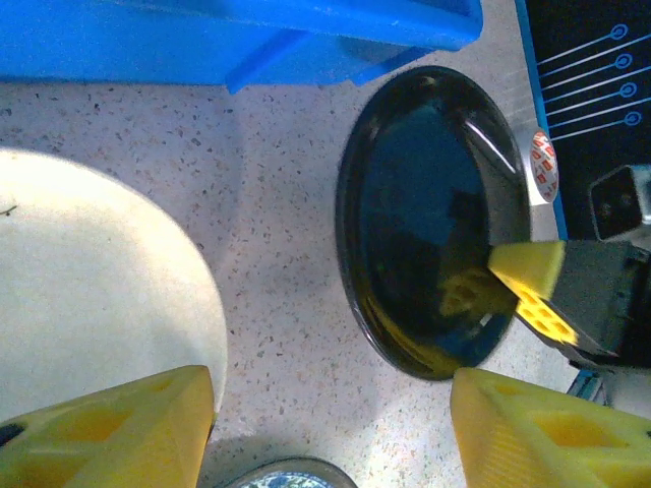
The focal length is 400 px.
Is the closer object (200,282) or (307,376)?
(200,282)

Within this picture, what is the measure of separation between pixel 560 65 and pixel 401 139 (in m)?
0.497

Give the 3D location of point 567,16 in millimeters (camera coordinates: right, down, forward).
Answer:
(327, -307, 530)

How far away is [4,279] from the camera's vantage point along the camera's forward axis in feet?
0.458

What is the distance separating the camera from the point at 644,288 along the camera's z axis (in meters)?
0.212

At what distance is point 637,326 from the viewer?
8.10 inches

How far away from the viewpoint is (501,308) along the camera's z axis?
8.98 inches

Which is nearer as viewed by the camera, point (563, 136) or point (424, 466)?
point (424, 466)

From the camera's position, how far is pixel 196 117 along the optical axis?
0.197 meters

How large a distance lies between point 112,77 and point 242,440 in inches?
6.95

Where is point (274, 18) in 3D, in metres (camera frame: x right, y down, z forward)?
(-0.015, -0.067, 0.116)

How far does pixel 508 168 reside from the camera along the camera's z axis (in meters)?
0.245

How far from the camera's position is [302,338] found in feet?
0.746

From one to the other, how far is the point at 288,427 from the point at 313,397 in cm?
2.2

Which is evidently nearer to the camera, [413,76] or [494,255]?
[413,76]

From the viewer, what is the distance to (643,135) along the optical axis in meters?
0.499

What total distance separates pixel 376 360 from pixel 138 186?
0.598 ft

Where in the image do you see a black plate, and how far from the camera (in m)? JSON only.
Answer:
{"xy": [427, 224], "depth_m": 0.211}
